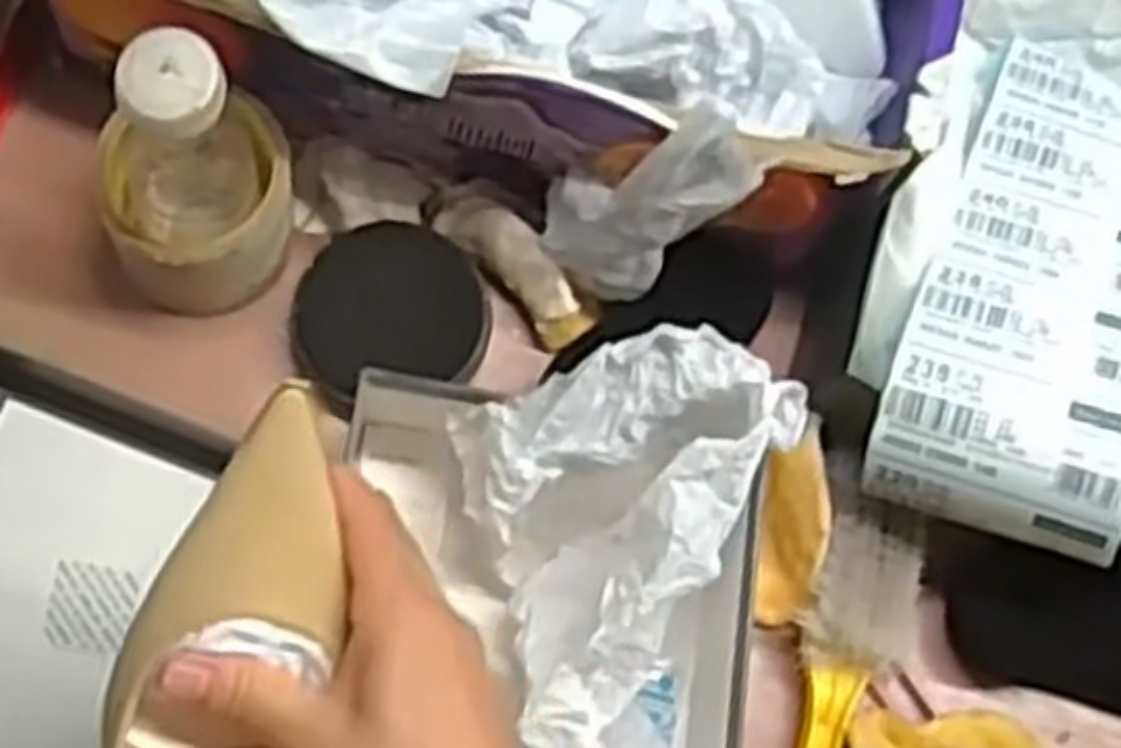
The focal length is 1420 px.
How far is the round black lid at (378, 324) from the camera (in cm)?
67.8
